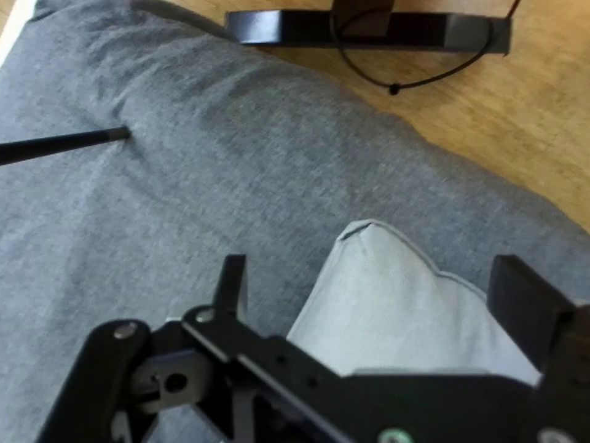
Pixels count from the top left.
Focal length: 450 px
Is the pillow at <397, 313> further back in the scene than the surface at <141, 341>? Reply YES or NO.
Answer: YES.
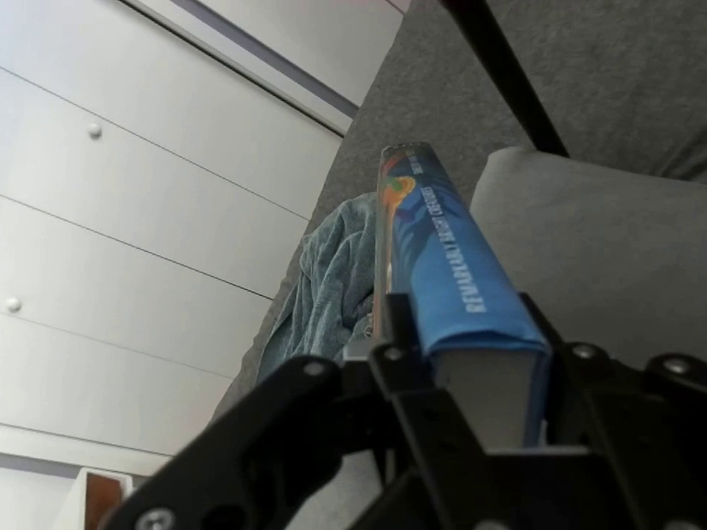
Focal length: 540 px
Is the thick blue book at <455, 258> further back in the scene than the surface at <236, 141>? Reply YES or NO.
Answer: NO.
